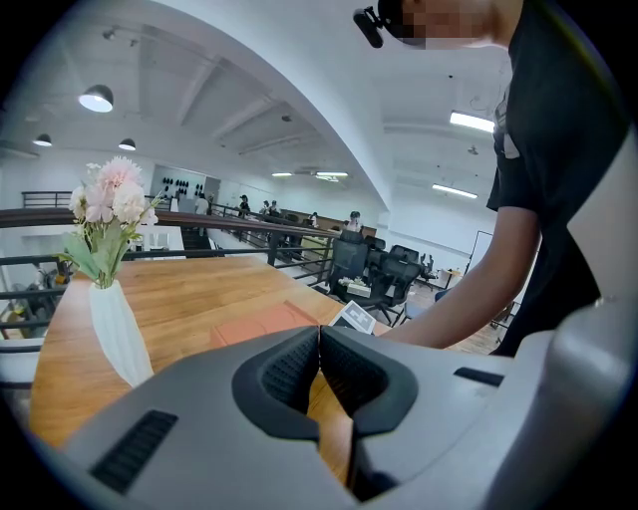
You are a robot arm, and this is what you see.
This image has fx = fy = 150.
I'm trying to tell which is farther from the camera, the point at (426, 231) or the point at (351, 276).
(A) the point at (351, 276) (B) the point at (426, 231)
B
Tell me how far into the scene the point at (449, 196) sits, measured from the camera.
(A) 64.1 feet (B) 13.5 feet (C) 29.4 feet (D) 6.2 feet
B
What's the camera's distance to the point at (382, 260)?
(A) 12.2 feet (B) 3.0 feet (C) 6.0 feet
C
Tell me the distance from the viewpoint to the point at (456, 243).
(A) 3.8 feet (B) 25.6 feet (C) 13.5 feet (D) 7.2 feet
C
